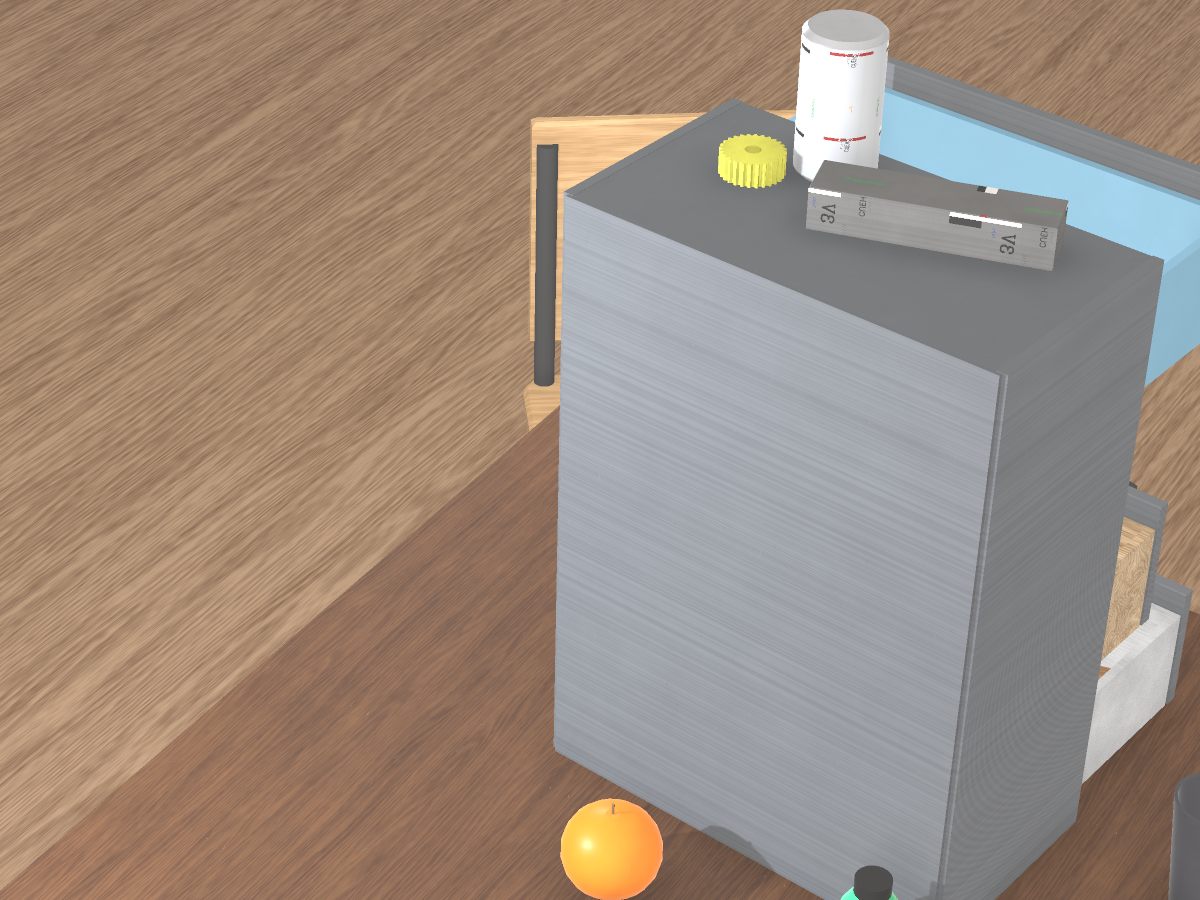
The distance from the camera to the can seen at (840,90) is 2.06 m.
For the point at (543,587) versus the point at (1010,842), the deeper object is the point at (543,587).
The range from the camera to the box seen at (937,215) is 2.01 m.
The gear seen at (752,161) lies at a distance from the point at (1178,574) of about 2.24 m.
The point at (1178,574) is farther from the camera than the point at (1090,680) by 1.93 m.
